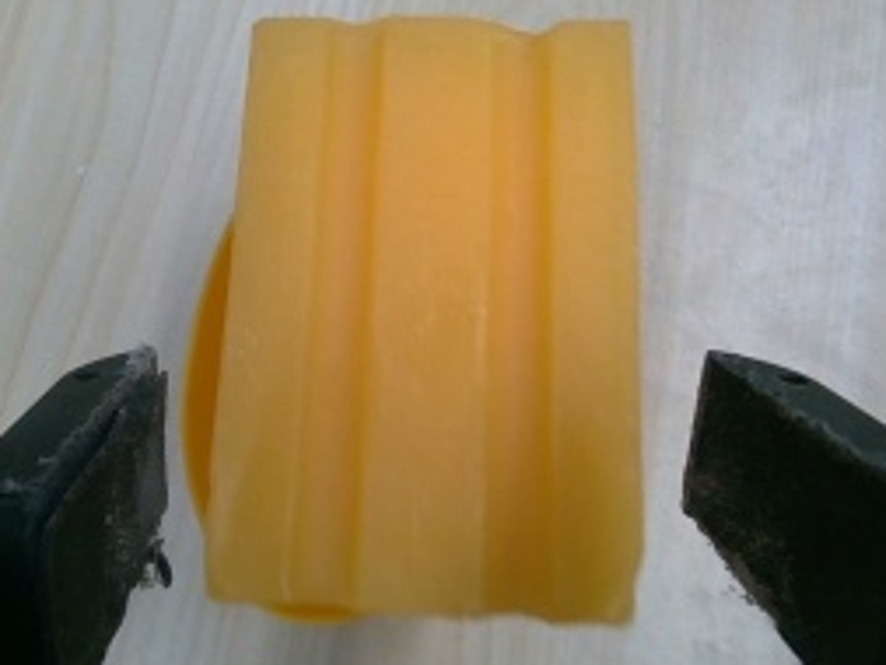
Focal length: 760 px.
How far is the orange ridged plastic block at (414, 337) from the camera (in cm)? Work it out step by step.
True size ~ 10.4 cm
Endpoints: (414, 19), (414, 614)
Apparent size = 614 - 19 = 595 px
Depth = focal length * true size / apparent size = 760 * 10.4 / 595 = 13.3 cm
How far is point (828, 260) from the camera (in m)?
0.212
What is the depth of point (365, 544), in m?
0.122
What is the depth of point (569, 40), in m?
0.136
